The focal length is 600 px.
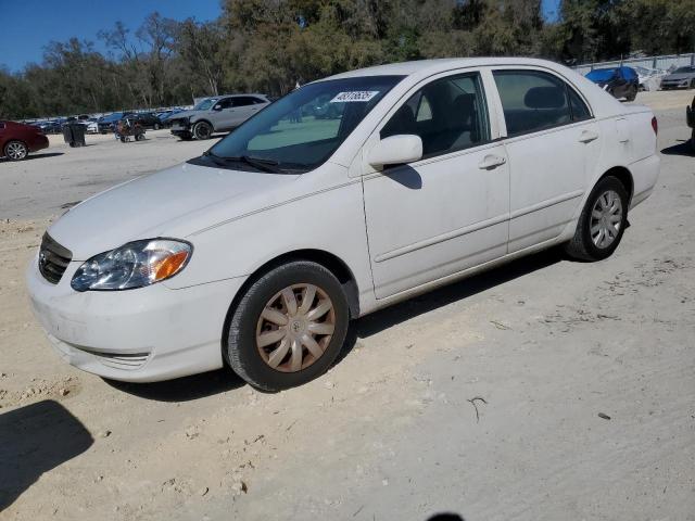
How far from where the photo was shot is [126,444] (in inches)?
118

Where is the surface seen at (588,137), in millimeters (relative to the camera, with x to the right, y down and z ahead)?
(1781, -912, 4445)

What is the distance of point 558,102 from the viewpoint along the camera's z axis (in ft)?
14.6

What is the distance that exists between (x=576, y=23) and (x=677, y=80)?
34821 millimetres

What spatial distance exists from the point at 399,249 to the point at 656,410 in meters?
1.57

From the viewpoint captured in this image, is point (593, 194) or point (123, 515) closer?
point (123, 515)

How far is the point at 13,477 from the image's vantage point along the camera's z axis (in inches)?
109

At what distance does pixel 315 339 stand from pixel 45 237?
5.50 feet

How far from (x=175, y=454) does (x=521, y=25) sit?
59989mm

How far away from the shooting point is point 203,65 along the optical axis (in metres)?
75.4

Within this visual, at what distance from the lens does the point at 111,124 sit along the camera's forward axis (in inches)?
1692

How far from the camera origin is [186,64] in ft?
254

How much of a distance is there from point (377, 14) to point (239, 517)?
196ft

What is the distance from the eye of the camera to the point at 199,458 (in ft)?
9.27

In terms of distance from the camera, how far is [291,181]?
3232mm

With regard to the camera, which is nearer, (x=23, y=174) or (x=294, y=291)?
(x=294, y=291)

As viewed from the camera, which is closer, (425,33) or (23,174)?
(23,174)

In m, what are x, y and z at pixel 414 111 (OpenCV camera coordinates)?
(0.41, -0.92, 3.71)

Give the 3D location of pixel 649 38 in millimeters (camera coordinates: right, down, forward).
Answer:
(29605, -21739, 58781)

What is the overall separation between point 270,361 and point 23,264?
3938mm

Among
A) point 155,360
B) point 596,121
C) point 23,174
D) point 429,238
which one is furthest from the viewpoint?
point 23,174

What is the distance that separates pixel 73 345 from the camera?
3053 mm

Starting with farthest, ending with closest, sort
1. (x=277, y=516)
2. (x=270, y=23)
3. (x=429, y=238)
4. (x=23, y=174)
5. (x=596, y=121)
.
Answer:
(x=270, y=23), (x=23, y=174), (x=596, y=121), (x=429, y=238), (x=277, y=516)
